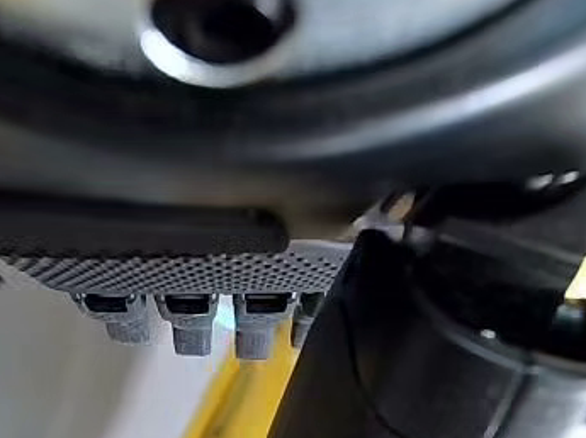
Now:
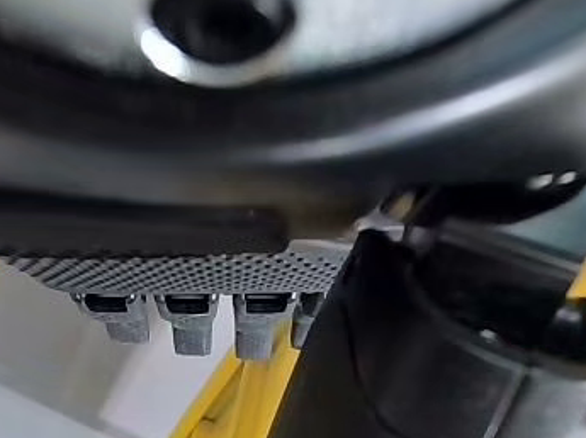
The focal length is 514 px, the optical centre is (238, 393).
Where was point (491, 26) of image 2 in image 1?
on the gripper
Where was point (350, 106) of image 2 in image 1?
on the gripper
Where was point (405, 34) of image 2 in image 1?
on the gripper
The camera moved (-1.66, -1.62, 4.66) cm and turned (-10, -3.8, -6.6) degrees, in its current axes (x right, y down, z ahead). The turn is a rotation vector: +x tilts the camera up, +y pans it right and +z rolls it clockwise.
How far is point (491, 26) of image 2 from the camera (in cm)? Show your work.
Match in image 1: it moves with the camera, so can't triangulate
Estimated depth: about 4.0 cm
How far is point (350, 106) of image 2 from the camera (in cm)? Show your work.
Match in image 1: it moves with the camera, so can't triangulate
Estimated depth: about 4.5 cm
